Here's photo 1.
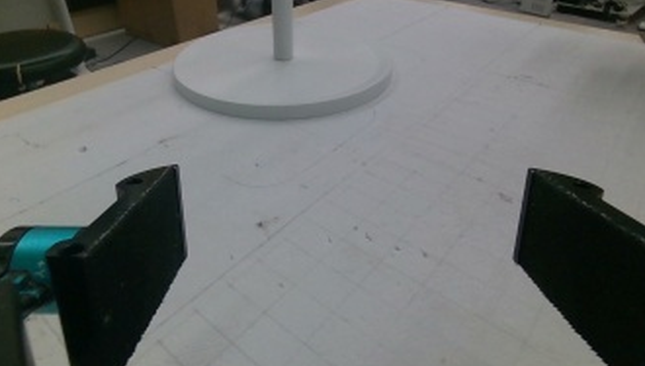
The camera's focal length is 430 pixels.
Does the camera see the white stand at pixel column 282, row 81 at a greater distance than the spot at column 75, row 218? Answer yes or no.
Yes.
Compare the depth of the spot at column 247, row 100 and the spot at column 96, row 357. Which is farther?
Farther: the spot at column 247, row 100
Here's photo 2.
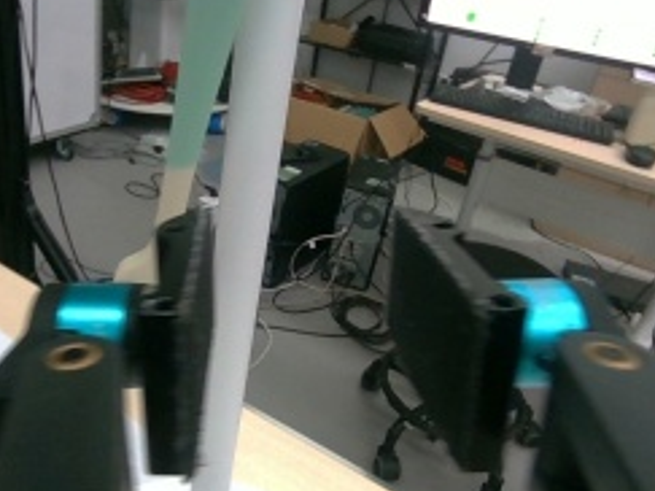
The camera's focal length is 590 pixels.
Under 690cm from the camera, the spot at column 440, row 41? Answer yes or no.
Yes.
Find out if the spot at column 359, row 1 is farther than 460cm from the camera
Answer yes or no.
No.
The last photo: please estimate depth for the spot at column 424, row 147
It's about 284.3cm away.
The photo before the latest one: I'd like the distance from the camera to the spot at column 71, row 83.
Maybe 38.5cm.
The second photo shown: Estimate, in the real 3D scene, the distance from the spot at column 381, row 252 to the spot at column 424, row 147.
About 111.5cm.
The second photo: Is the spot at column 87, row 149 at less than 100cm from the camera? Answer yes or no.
No.
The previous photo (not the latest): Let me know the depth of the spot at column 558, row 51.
The depth is 46.4cm.
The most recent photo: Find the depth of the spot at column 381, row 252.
That's 187.9cm.
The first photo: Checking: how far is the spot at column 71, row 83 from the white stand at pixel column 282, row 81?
20.1cm or so.
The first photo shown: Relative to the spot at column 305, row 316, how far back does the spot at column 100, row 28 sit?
I'd say 214.3cm.
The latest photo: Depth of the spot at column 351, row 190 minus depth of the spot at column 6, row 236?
Just about 35.6cm.
